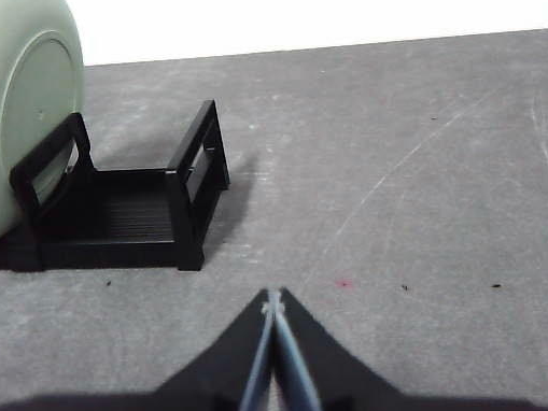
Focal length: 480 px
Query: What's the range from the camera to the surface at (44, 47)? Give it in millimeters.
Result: It's about 328 millimeters away.
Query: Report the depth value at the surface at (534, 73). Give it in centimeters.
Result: That's 56 centimeters.
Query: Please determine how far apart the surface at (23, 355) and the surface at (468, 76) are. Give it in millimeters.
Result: Roughly 536 millimeters.
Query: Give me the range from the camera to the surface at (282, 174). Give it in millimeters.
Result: 433 millimeters, roughly.
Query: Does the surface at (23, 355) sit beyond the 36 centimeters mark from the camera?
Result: no
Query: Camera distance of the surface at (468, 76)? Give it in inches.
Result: Roughly 23 inches.
